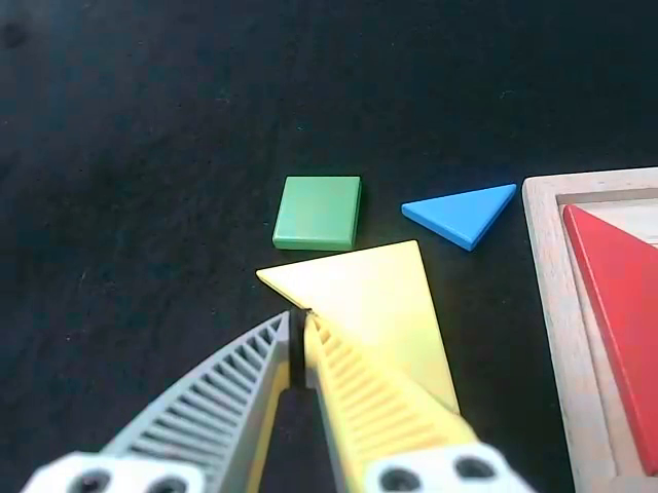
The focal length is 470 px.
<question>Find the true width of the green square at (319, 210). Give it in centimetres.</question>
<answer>3.4 cm</answer>
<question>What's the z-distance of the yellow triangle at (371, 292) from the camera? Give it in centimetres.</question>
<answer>17.6 cm</answer>
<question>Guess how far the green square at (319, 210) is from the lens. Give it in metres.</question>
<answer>0.197 m</answer>
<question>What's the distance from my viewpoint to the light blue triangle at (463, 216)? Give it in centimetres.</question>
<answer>18.5 cm</answer>
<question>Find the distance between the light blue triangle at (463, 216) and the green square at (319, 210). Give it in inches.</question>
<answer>2.3 in</answer>
